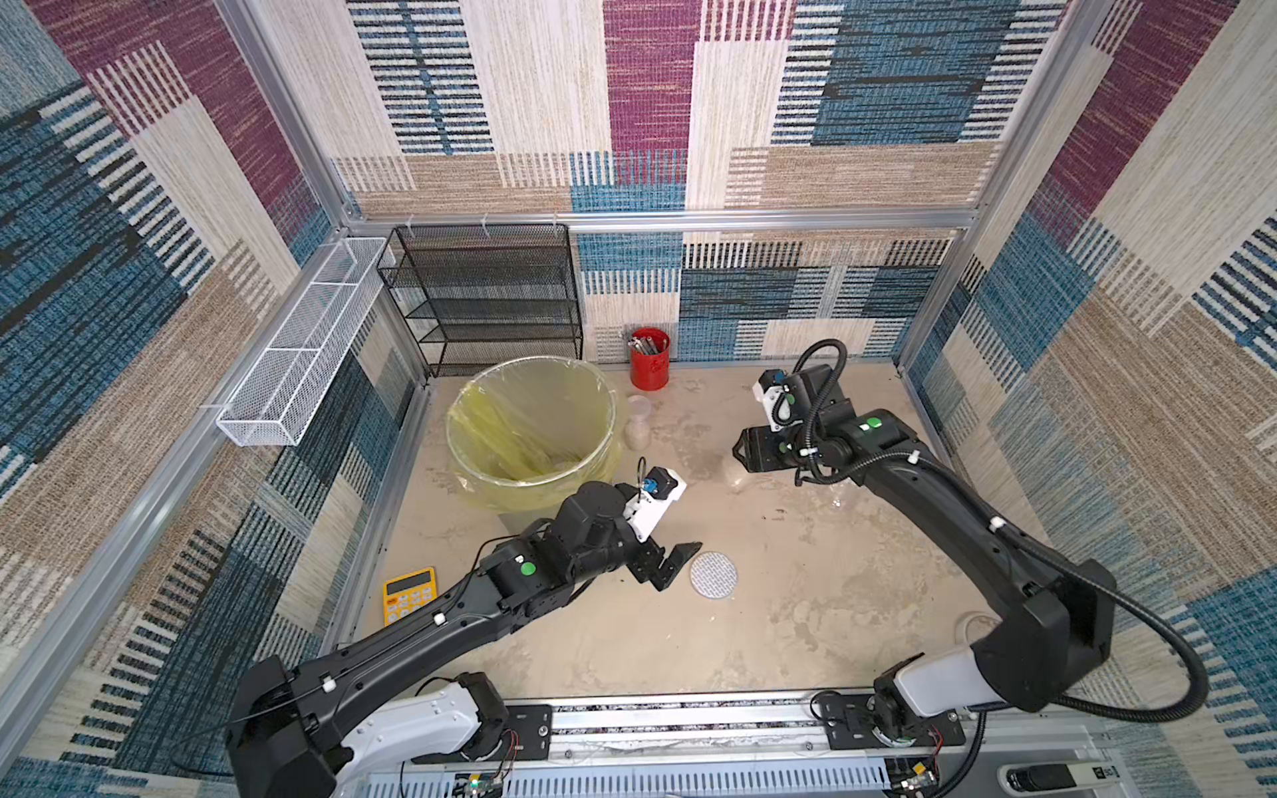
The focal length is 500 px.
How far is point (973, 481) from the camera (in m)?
1.035
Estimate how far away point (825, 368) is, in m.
0.625
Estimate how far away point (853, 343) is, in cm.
123.6
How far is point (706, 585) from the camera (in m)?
0.881
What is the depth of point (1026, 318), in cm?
87.0
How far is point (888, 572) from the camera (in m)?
0.907
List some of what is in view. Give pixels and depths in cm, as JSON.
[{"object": "patterned white jar lid", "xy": [713, 574], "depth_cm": 89.3}, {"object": "red cup with utensils", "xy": [649, 347], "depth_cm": 105.8}, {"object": "small plastic jar with rice", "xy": [638, 430], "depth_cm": 104.1}]
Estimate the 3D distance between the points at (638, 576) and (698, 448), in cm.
47.6
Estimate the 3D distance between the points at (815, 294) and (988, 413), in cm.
41.8
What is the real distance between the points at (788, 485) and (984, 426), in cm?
39.7
